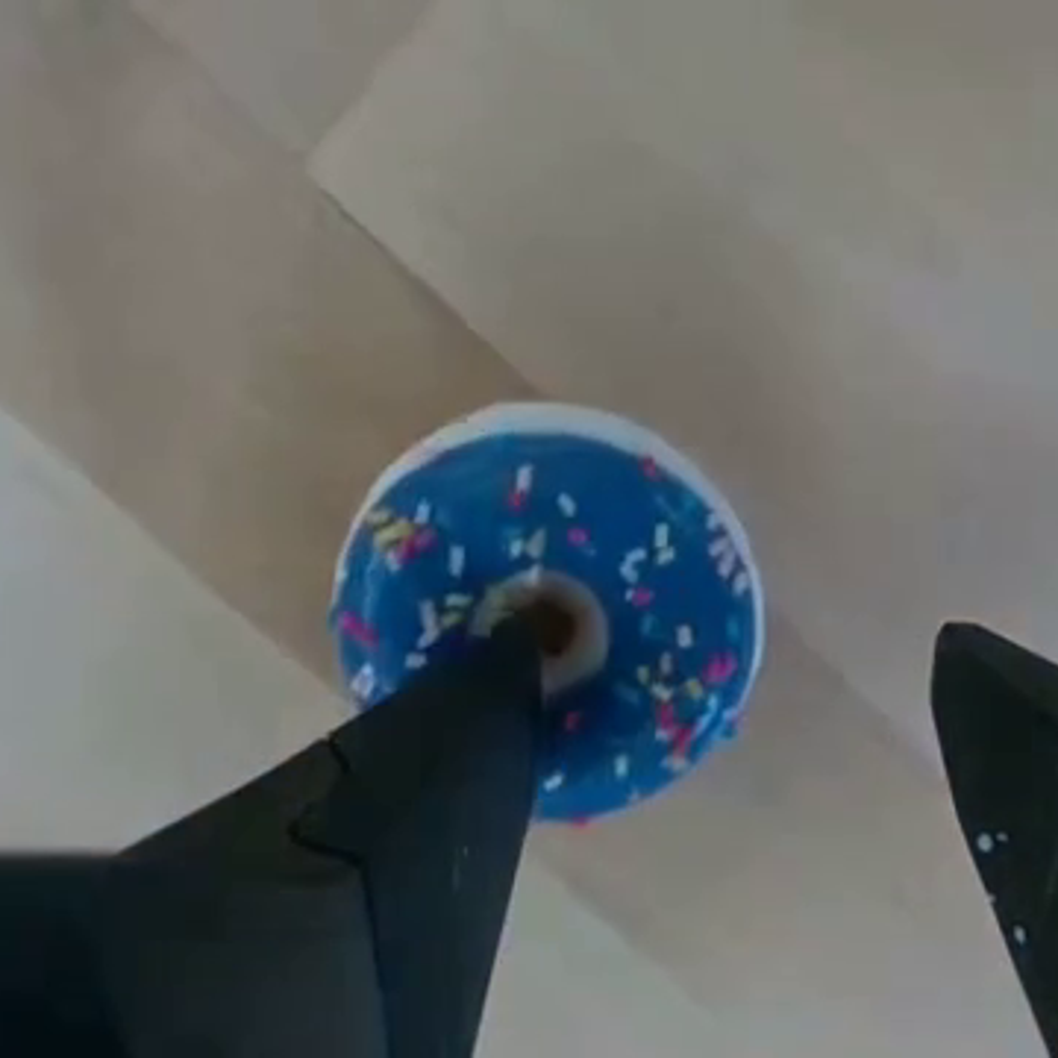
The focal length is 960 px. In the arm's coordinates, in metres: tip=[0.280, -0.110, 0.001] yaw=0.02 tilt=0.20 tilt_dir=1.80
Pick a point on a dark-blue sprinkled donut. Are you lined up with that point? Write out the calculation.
Dark-blue sprinkled donut: at (548, 606)
Spot straight below the gripper: (747, 683)
Error right in the image: about -0.022 m
Error up in the image: about 0.009 m
Image right, in the arm's axes = (cos(yaw), sin(yaw)) = (cos(0.02), sin(0.02)) = (1.000, 0.020)
Image up, in the arm's axes = (-sin(yaw), cos(yaw)) = (-0.020, 1.000)
Move = error right * image right + error up * image up = -0.022 * (1.000, 0.020) + 0.009 * (-0.020, 1.000) = (-0.022, 0.009) m
Target = tip + move = (0.280, -0.110) + (-0.022, 0.009) = (0.258, -0.101) m
Length of the move = sqrt((-0.022)^2 + 0.009^2) = 0.024 m
Lined up (within 0.02 m)? 0.024 >= 0.02, so no
